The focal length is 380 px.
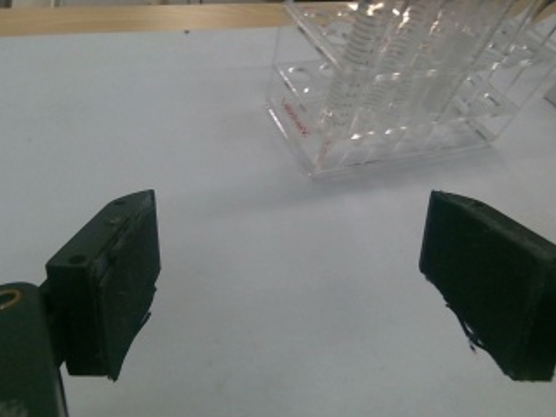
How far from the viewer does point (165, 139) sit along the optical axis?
0.24 metres

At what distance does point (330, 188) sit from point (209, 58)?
0.534 ft

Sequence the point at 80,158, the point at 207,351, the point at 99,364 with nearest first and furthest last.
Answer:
the point at 99,364 < the point at 207,351 < the point at 80,158

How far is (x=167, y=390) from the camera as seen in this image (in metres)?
0.14

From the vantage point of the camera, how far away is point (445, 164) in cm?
27.0

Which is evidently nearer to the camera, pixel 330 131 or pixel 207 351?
pixel 207 351

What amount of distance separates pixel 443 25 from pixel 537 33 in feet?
0.29

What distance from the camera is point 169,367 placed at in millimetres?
150

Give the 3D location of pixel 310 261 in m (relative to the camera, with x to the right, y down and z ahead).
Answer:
(0.016, 0.027, 0.197)

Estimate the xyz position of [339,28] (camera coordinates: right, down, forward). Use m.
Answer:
(0.035, -0.104, 0.220)

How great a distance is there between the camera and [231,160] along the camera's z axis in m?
0.24

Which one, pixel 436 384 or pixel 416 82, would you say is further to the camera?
pixel 416 82

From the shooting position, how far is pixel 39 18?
13.67 inches

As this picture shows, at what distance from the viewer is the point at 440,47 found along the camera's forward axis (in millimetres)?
210

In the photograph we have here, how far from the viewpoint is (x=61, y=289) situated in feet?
0.21

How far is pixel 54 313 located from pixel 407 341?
0.16 metres

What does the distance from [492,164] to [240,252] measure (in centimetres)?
19.9

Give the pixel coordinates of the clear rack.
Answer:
(407,89)
